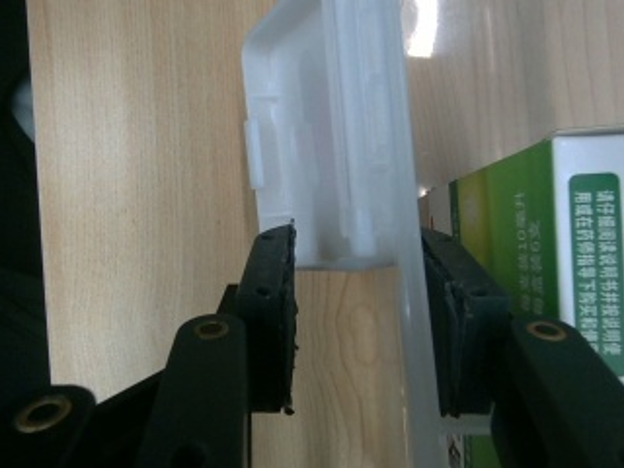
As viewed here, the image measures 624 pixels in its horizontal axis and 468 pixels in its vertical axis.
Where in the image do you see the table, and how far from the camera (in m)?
(137, 147), 0.174 m

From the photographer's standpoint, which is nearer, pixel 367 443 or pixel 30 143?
pixel 367 443

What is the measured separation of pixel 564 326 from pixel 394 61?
0.172 ft

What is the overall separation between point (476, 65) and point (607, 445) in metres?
0.16

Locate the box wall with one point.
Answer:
(420, 389)

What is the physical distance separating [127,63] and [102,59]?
1.1 centimetres

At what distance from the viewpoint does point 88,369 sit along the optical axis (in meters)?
0.17

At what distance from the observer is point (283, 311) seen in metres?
0.08

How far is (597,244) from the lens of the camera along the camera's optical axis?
73 mm

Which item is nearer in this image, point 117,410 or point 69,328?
point 117,410

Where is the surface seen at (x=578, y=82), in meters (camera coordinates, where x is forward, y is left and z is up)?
(0.167, -0.106, 0.060)

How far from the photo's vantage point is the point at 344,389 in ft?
0.56

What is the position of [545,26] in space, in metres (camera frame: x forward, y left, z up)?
(0.167, -0.093, 0.083)

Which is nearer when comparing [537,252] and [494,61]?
[537,252]

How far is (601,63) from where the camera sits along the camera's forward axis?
0.546 ft

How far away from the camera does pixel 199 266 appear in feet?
0.57

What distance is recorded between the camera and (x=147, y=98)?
0.17 m

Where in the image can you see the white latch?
(332, 125)

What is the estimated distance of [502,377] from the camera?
0.07m

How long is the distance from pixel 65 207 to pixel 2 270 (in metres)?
0.09
